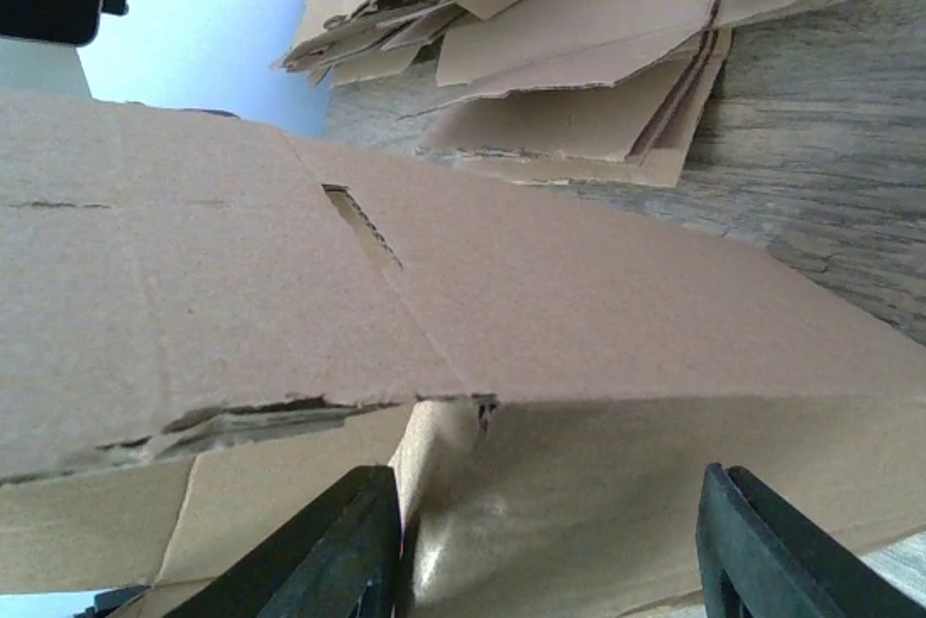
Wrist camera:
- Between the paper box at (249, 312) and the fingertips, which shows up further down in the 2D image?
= the fingertips
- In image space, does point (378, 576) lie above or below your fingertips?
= below
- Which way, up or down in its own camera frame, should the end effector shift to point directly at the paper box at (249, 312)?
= up
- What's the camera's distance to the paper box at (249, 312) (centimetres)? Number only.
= 7.5
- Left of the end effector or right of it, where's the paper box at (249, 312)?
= left
